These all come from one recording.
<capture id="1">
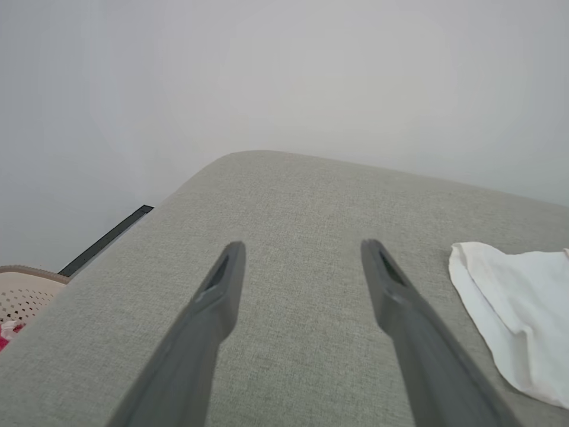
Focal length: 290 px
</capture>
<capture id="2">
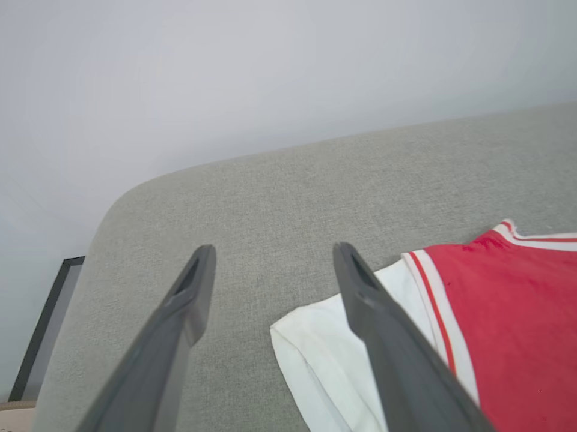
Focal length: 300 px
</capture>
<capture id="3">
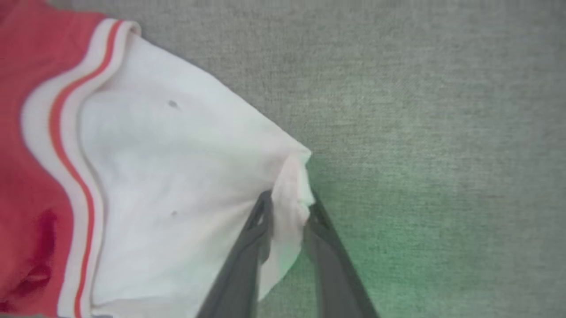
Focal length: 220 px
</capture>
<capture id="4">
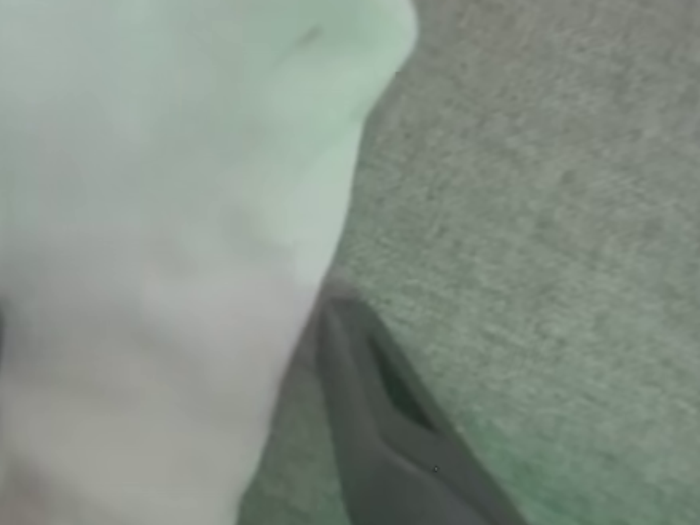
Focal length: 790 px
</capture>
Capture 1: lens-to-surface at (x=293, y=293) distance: 240 millimetres
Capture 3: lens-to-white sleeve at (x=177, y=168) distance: 94 millimetres
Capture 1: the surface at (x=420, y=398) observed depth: 60 millimetres
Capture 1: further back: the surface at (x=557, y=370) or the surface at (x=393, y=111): the surface at (x=393, y=111)
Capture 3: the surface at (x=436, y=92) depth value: 83 millimetres
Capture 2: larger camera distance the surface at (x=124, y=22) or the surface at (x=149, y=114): the surface at (x=149, y=114)
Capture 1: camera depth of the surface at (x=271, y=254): 276 millimetres
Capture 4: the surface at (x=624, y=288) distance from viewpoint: 116 millimetres
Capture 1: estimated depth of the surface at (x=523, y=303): 224 millimetres
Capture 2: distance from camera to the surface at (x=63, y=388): 238 millimetres
